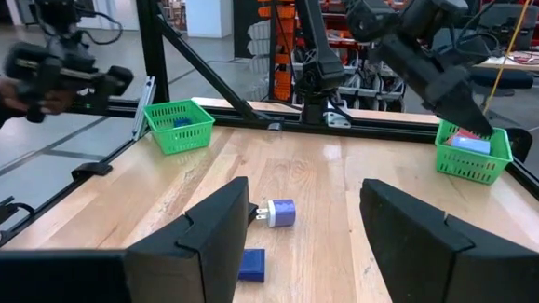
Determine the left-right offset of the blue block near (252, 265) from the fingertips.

left 0.035 m

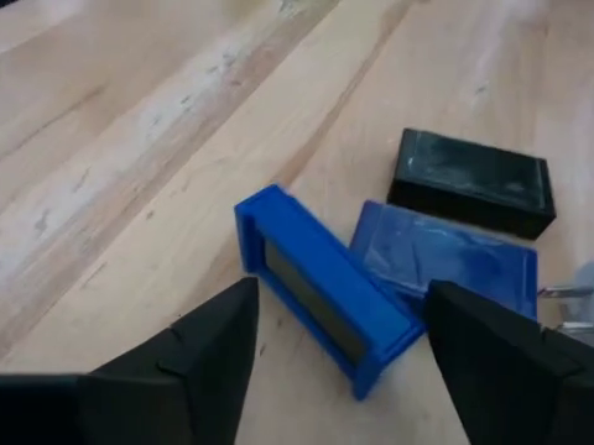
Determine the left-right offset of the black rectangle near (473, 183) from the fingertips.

right 0.055 m

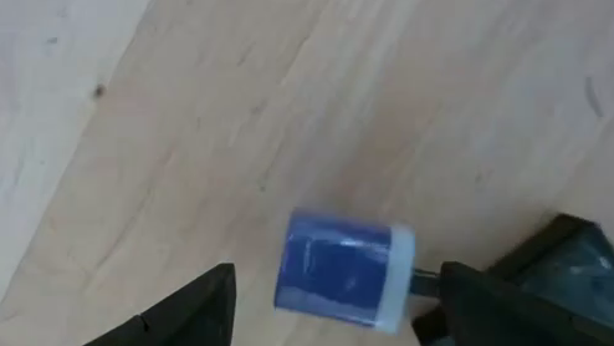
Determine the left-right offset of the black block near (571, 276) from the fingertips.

right 0.069 m

